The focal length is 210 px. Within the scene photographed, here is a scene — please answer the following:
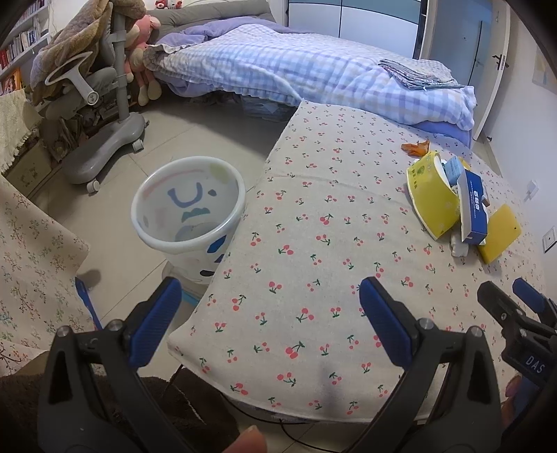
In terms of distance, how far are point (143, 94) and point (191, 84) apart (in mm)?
564

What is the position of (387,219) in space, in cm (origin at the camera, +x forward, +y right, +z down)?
(25.9, 15.9, 0.0)

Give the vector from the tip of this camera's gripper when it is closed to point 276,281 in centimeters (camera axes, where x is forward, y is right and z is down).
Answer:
(8.5, 0.7, 3.0)

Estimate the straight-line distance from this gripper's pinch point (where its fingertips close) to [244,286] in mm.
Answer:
98

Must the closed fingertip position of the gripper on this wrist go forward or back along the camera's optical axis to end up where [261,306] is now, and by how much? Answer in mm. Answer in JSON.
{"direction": "forward", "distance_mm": 69}

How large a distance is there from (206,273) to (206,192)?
163 mm

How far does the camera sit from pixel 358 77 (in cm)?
46.9

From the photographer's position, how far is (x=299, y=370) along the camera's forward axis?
0.158 m

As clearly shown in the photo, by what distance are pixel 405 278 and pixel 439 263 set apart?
0.228 feet

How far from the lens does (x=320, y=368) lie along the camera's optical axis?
6.19 inches

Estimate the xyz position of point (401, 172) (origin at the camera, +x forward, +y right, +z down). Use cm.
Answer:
(32.2, 23.1, -8.3)

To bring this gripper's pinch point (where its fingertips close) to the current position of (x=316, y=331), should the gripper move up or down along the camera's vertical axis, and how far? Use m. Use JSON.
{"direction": "down", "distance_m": 0.072}

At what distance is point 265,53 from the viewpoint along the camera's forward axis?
611 millimetres

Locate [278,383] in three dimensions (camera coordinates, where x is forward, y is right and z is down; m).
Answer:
(0.151, 0.007, 0.147)

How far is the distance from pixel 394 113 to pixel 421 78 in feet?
0.500

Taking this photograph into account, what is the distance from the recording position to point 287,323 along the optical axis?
187mm

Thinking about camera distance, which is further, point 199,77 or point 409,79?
point 199,77

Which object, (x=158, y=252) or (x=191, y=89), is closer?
(x=158, y=252)

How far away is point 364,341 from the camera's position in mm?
171

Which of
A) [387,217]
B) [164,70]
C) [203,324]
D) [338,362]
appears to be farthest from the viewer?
[164,70]

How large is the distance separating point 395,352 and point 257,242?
20.3 centimetres

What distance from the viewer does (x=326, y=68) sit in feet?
1.686

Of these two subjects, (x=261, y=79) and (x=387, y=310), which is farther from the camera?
(x=261, y=79)

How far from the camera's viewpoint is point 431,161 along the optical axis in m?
0.228

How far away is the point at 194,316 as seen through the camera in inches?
8.16

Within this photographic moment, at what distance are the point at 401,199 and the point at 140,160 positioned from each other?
1.049 m

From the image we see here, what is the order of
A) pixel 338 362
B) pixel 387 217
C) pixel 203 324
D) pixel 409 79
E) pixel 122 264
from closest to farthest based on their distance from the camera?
1. pixel 338 362
2. pixel 203 324
3. pixel 387 217
4. pixel 409 79
5. pixel 122 264
